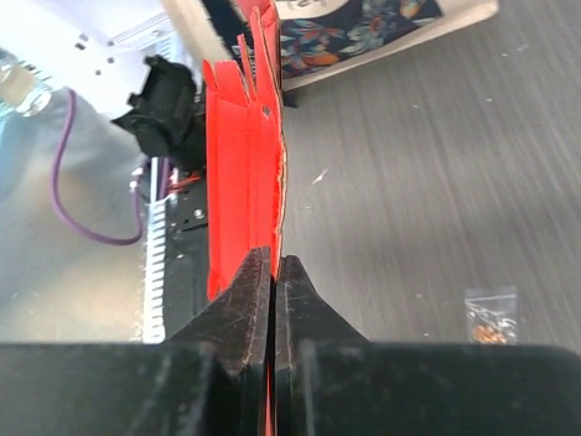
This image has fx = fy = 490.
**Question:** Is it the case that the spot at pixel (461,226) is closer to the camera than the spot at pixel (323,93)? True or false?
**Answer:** true

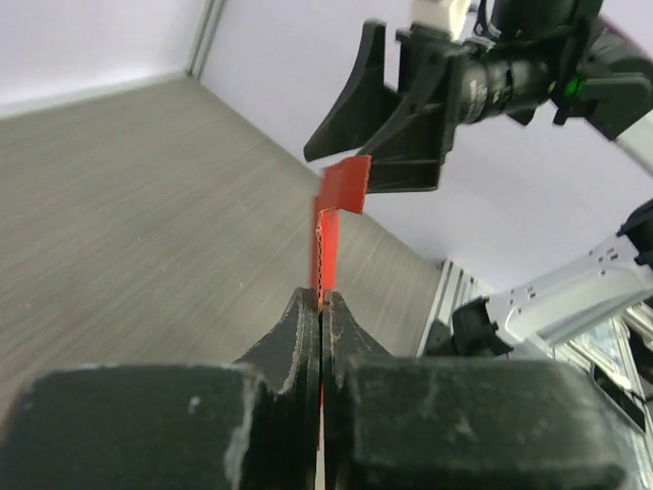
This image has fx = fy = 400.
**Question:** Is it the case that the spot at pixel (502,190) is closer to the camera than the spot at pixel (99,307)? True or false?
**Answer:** false

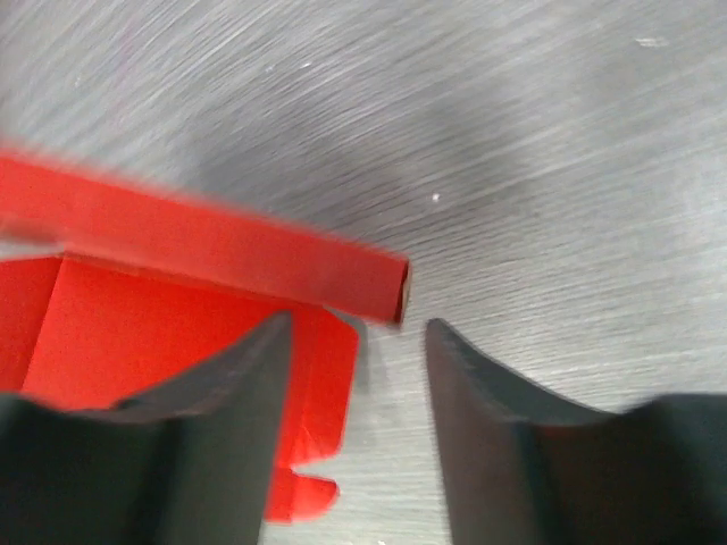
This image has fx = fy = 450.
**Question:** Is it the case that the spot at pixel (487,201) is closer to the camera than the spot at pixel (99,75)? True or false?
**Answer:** true

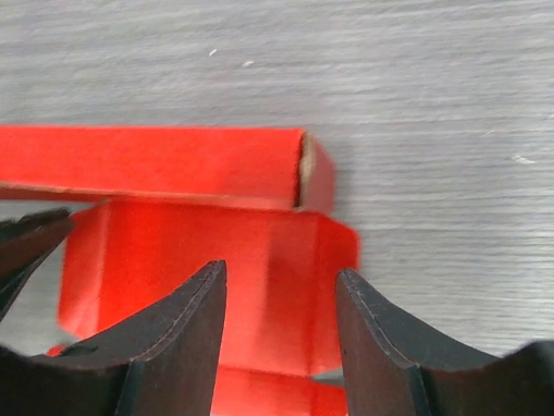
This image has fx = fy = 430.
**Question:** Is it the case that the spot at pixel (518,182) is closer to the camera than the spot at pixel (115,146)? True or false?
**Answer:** false

